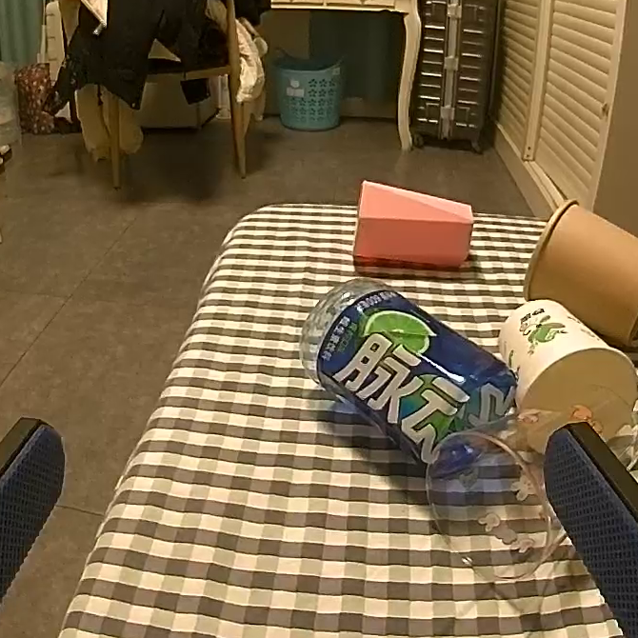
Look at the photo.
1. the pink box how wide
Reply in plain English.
Just about 0.057 metres.
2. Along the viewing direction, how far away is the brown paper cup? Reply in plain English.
Approximately 0.364 metres.
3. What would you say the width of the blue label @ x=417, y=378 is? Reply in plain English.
About 0.060 metres across.
